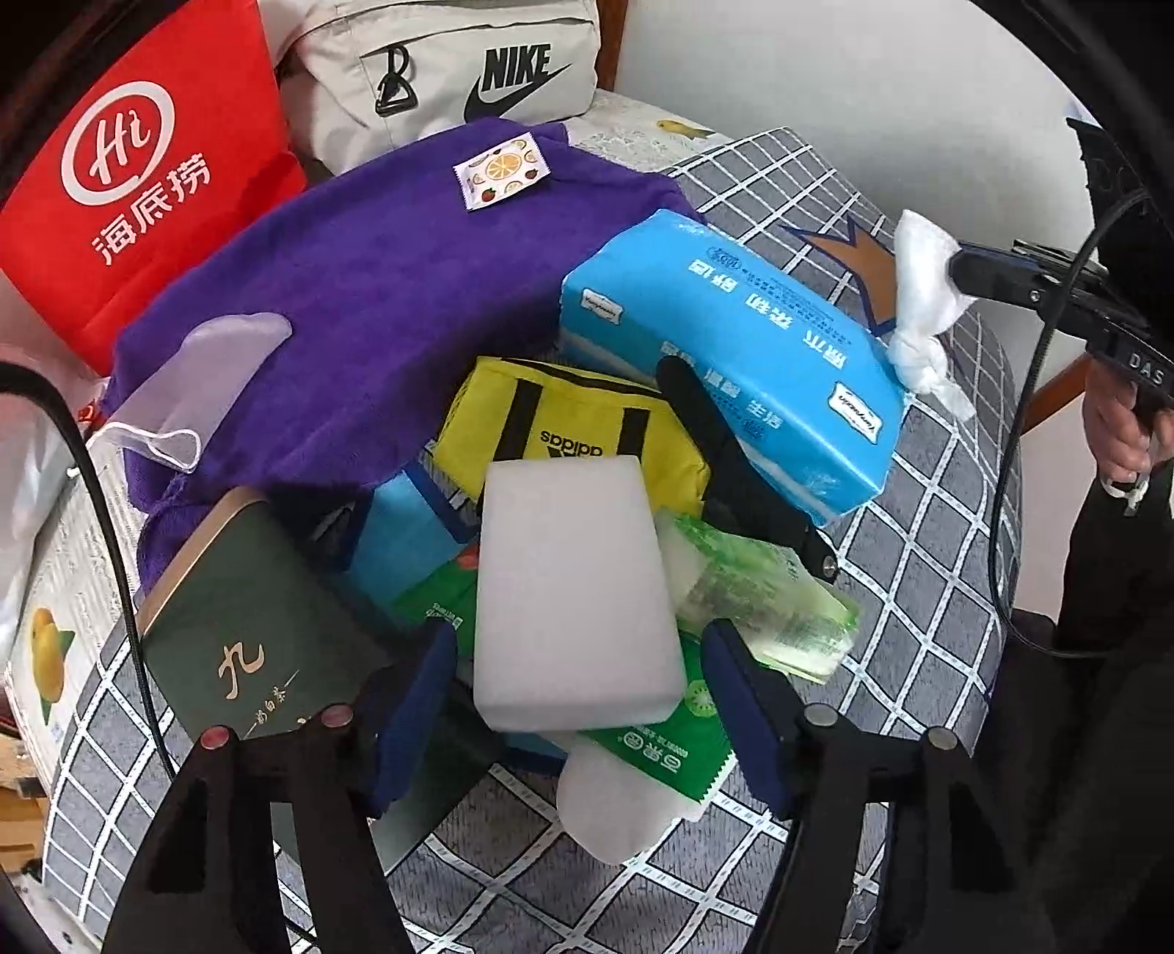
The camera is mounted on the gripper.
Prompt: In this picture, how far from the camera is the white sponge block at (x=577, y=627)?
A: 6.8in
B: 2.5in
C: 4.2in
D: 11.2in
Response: C

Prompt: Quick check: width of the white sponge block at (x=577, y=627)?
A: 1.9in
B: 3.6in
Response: A

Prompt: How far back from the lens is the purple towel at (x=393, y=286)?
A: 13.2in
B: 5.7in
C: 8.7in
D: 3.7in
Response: C

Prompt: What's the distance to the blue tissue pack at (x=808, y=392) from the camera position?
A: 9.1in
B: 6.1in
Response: B

